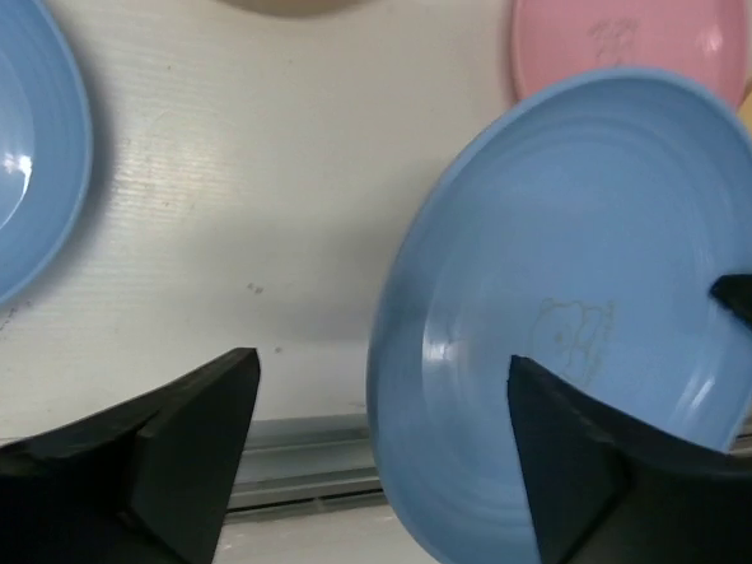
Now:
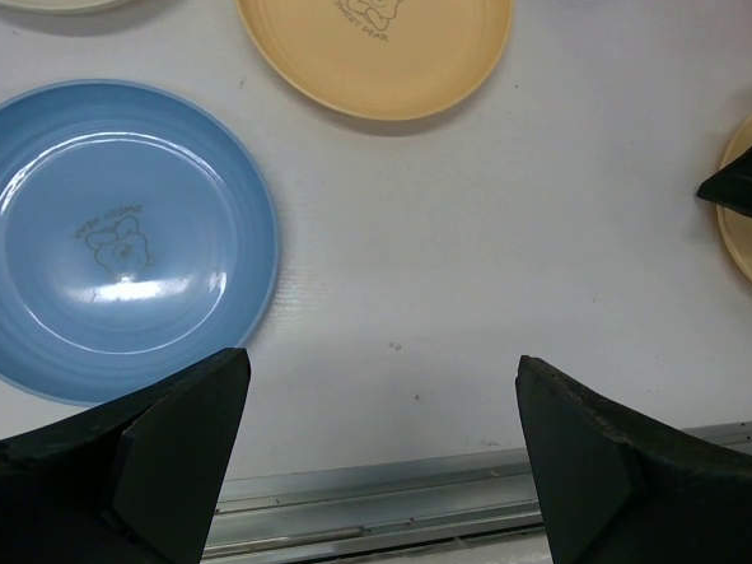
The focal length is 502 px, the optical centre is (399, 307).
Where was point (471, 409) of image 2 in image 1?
[344, 365]
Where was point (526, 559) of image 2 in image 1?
[390, 522]
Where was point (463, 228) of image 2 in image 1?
[354, 150]
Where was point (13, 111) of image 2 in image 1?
out of view
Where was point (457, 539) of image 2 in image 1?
[316, 500]
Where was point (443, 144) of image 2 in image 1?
[338, 36]
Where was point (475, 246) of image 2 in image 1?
[366, 174]
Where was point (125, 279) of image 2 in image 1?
out of view
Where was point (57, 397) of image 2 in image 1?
out of view
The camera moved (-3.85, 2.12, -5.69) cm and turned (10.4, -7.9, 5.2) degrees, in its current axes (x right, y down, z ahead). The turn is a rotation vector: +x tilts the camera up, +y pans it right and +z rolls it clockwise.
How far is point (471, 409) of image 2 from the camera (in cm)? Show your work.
Match in image 1: (344, 365)
Lens distortion: small
Corrected for the turn = (344, 365) rotated by (-10.4, 7.9, -5.2) degrees = (423, 462)
Shift in y = 462 - 409 = 53 px
Pixels from centre = 462 - 307 = 155 px
Depth = (focal length * move down - pixels from centre * move ahead) / shift = (502 * 2.12 - 155 * (-5.69)) / 53 = (1064.24 - (-881.95)) / 53 = 1946.19 / 53 = 36.7 cm
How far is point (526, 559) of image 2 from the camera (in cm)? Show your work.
Match in image 1: (390, 522)
Lens distortion: small
Corrected for the turn = (390, 522) rotated by (-10.4, 7.9, -5.2) degrees = (489, 640)
Shift in y = 640 - 559 = 81 px
Pixels from centre = 640 - 307 = 333 px
Depth = (focal length * move down - pixels from centre * move ahead) / shift = (502 * 2.12 - 333 * (-5.69)) / 81 = (1064.24 - (-1894.77)) / 81 = 2959.01 / 81 = 36.5 cm
